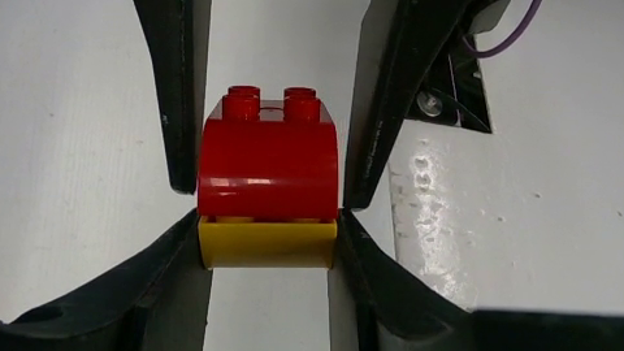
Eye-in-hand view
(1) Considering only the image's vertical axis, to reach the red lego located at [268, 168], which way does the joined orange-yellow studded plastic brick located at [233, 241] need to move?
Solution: up
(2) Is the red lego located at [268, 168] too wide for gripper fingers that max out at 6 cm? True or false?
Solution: false
